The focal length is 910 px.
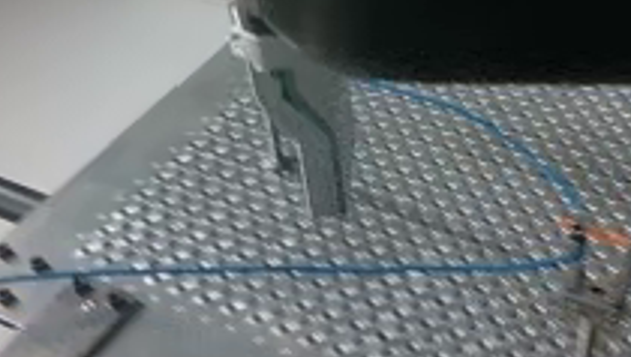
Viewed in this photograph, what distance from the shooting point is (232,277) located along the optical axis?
0.63 metres

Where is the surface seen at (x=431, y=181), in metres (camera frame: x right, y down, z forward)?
(0.085, 0.002, 0.673)

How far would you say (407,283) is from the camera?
0.61 metres

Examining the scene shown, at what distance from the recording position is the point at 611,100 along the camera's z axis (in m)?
0.72

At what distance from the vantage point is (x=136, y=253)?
0.65 metres

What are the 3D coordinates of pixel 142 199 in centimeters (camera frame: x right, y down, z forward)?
(-12.4, 1.5, 69.1)

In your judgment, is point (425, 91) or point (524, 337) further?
point (425, 91)

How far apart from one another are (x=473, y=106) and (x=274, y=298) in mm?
239

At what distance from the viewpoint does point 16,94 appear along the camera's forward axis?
1967mm

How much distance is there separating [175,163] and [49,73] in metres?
1.38

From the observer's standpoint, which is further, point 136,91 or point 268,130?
point 136,91

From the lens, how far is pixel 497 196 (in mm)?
655

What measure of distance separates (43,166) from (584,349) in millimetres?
1493

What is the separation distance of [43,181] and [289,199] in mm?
1189

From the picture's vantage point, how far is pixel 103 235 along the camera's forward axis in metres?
0.67

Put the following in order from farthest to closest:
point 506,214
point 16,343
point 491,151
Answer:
point 491,151 → point 506,214 → point 16,343

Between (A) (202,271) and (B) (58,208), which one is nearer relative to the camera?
(A) (202,271)

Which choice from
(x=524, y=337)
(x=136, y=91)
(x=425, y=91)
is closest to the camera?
(x=524, y=337)

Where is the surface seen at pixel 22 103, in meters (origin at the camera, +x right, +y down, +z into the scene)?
(-0.585, -0.153, 1.943)

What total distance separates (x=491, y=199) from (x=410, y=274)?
0.09 m

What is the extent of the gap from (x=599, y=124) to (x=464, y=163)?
0.12 metres

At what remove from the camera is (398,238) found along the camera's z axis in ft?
2.09

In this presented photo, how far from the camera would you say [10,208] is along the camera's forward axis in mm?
749
